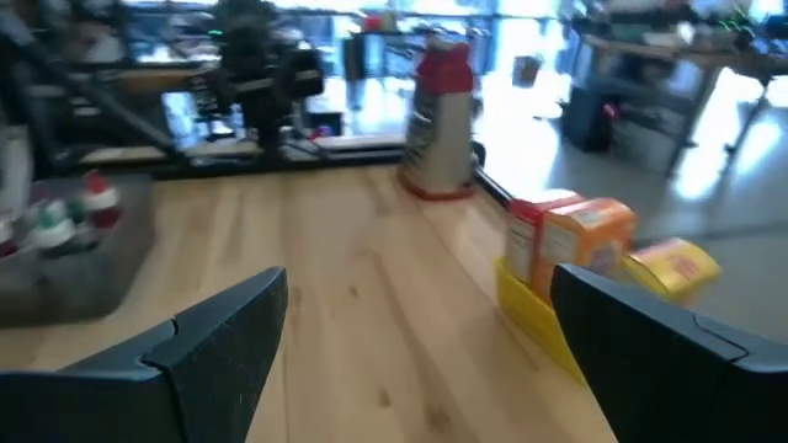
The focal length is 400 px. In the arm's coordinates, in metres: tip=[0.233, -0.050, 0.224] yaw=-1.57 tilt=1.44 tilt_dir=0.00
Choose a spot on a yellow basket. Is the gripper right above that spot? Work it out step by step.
Yellow basket: at (523, 307)
Going straight down, the gripper lands: below the picture
Error right in the picture ≈ 0.120 m
Error up in the picture ≈ 0.227 m
Picture right, in the arm's axes = (cos(yaw), sin(yaw)) = (cos(-1.57), sin(-1.57)) = (0.001, -1.000)
Picture up, in the arm's axes = (-sin(yaw), cos(yaw)) = (1.000, 0.001)
Move = error right · picture right + error up · picture up = 0.120 · (0.001, -1.000) + 0.227 · (1.000, 0.001) = (0.227, -0.120) m
Target = tip + move = (0.233, -0.050) + (0.227, -0.120) = (0.460, -0.170) m
Distance to move = √(0.227² + (-0.120)²) = 0.257 m
Lined up (within 0.02 m)? 0.257 ≥ 0.02, so no
